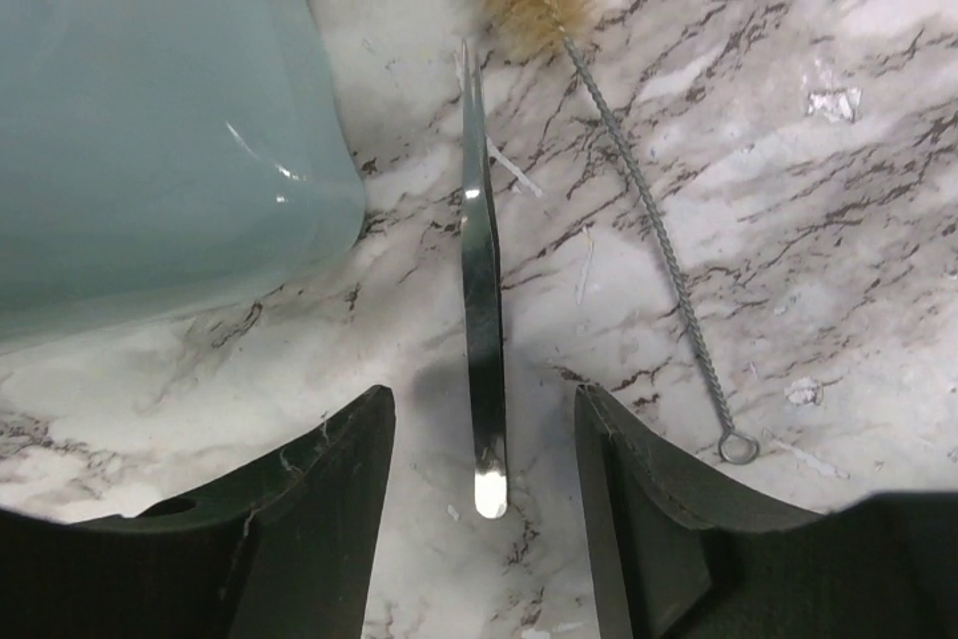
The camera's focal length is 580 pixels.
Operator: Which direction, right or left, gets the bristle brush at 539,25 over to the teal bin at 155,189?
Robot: Left
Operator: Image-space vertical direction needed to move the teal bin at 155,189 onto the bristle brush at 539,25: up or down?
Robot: Up
